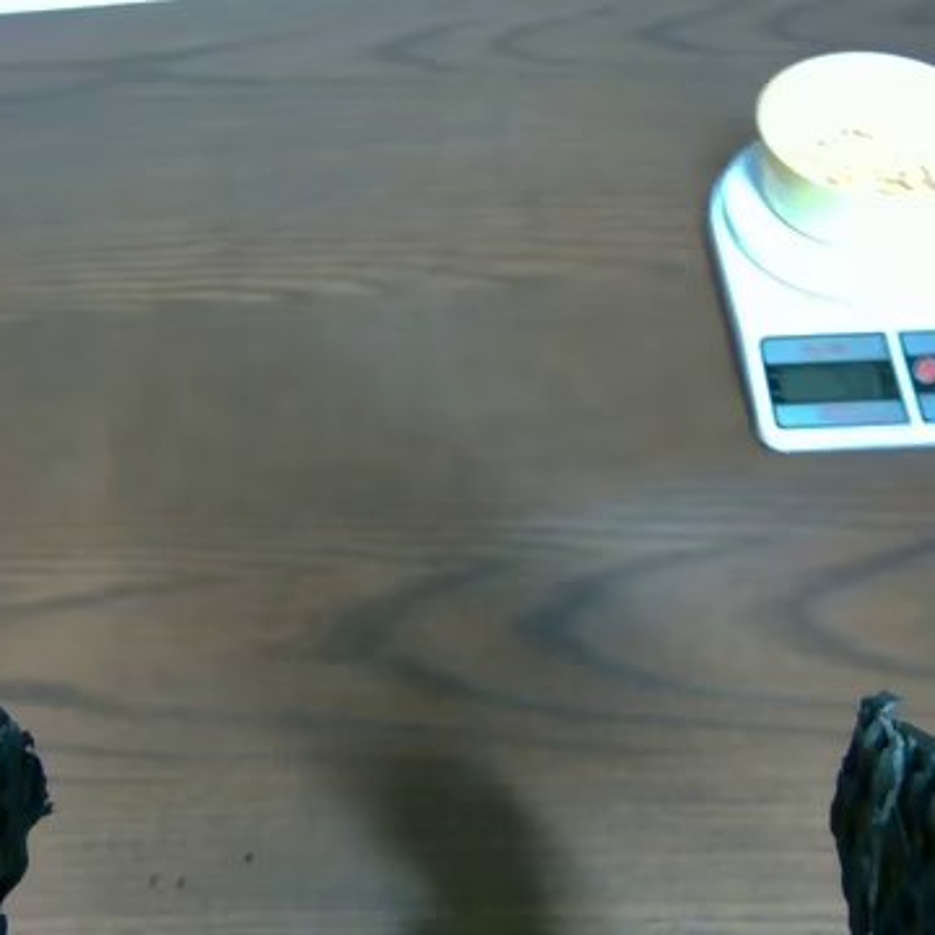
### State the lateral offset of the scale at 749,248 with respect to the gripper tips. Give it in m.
right: 0.168 metres

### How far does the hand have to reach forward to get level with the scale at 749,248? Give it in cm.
about 40.1 centimetres

